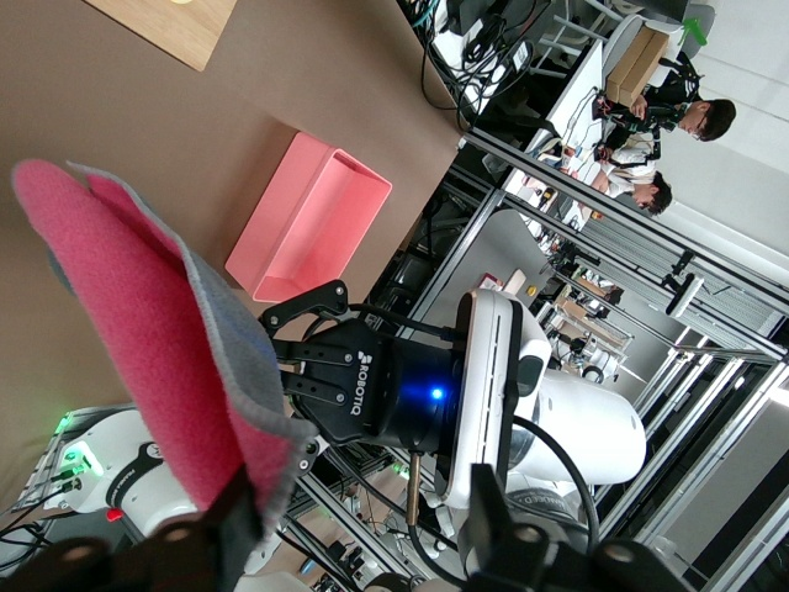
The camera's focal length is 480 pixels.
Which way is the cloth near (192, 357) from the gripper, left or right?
Left.
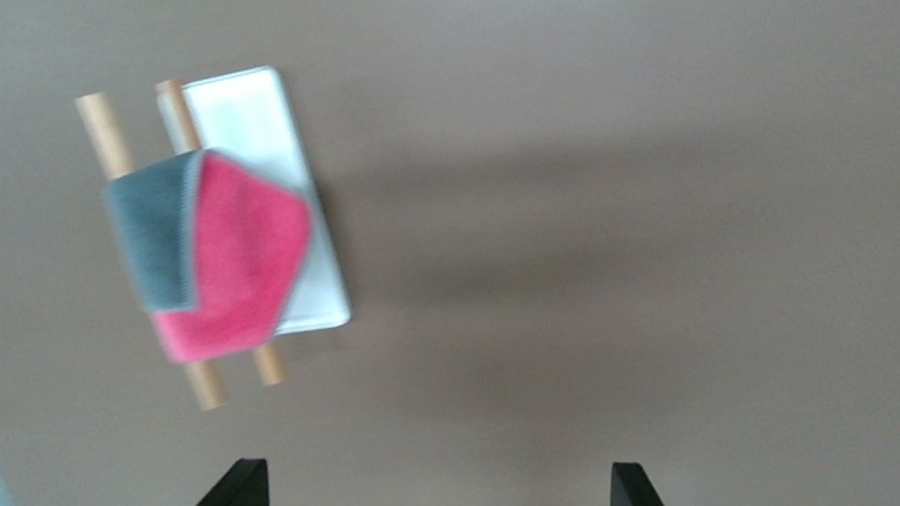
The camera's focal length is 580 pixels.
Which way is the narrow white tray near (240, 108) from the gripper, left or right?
Left.
